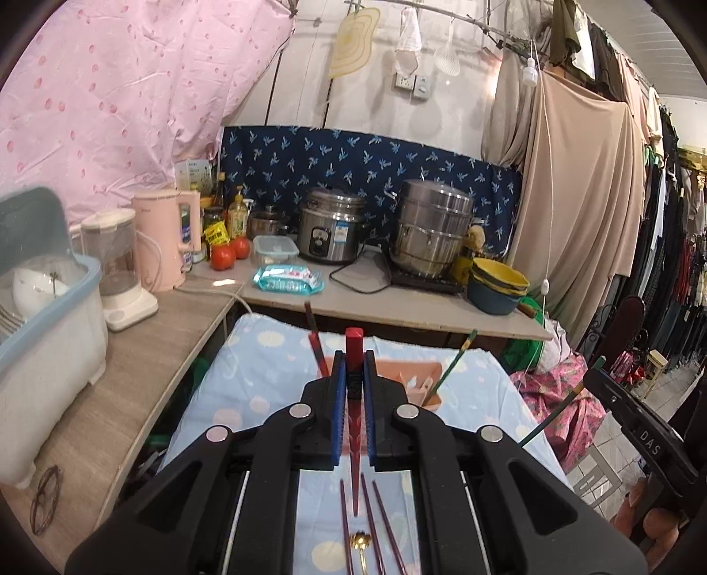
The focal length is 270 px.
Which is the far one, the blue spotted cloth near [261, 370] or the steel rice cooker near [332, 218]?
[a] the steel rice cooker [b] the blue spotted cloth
a
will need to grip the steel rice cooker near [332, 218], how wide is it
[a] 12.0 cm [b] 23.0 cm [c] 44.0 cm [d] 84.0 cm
b
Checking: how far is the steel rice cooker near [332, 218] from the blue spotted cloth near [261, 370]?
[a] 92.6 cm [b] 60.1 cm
b
